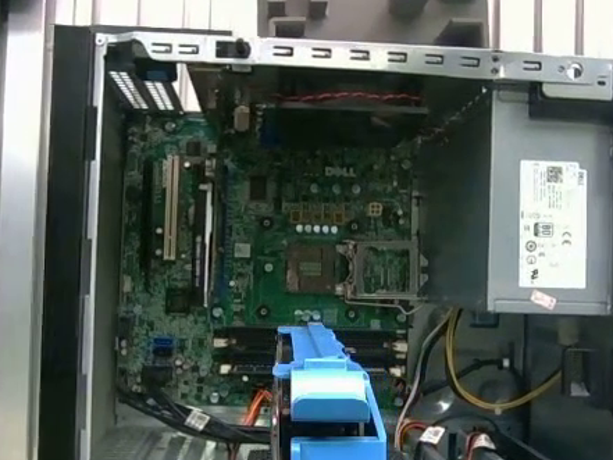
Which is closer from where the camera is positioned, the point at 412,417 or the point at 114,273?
the point at 114,273

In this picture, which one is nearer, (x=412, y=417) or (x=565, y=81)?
(x=565, y=81)

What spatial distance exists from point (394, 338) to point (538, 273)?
0.508 ft

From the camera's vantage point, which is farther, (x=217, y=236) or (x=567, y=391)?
(x=217, y=236)

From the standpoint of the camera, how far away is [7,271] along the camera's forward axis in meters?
0.463

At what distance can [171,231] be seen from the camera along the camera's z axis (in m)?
0.445

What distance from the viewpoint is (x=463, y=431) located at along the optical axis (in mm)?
454

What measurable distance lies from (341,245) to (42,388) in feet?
0.850

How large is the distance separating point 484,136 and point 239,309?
233 mm

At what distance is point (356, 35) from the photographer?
0.499m

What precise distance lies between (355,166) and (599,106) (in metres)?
0.192

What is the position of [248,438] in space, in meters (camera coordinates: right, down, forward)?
(-0.043, 0.153, 0.395)

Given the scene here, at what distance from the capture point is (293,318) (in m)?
0.462

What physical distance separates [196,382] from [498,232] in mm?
267

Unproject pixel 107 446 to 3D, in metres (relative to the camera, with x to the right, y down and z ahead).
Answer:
(-0.145, 0.158, 0.386)

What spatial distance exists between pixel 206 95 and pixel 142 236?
0.127 meters

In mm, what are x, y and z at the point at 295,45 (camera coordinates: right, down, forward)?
(-7, -105, 321)

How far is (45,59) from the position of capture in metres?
0.481

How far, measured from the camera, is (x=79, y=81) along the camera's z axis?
1.007ft

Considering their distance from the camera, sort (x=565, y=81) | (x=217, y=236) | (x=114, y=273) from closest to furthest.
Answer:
(x=565, y=81), (x=217, y=236), (x=114, y=273)

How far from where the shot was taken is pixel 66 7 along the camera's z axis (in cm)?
48.7

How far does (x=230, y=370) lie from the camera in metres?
0.436

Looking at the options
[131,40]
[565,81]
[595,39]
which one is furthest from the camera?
[595,39]
